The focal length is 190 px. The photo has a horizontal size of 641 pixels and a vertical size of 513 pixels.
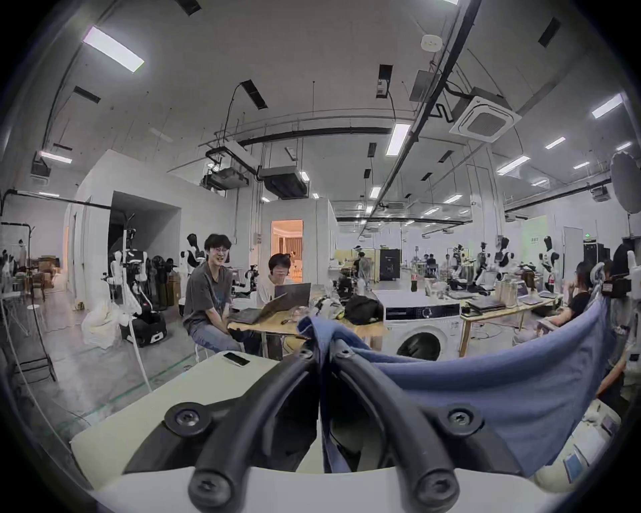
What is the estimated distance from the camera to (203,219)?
458.7 centimetres

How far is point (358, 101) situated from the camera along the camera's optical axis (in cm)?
382.0

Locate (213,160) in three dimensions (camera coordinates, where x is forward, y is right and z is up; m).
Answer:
(4.085, -2.833, 2.558)

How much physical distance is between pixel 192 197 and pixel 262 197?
2.563 m

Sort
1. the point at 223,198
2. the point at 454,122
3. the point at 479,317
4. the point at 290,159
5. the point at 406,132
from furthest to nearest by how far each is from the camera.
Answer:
the point at 290,159 → the point at 223,198 → the point at 406,132 → the point at 454,122 → the point at 479,317

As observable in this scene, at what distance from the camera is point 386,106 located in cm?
390.7

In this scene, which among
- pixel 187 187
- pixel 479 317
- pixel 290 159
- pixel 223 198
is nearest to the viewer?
pixel 479 317

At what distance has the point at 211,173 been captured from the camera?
4559mm

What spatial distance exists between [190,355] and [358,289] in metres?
2.305

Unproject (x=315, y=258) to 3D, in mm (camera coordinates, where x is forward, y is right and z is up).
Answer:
(6193, -160, -53)

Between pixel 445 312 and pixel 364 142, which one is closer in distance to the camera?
pixel 445 312

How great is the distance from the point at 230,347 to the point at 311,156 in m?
7.398

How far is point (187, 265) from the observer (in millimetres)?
2939

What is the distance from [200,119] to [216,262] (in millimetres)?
5662

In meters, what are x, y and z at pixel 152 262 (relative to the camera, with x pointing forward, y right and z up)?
(3.289, -3.897, -0.123)

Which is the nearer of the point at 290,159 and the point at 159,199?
the point at 159,199

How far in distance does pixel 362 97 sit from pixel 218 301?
17.513 ft

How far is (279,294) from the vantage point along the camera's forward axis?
1364mm

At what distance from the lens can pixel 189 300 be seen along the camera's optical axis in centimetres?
125.6

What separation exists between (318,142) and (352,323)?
6.603 metres

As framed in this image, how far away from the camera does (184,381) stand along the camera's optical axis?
0.614m

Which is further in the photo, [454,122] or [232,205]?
[232,205]

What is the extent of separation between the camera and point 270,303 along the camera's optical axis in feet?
3.777
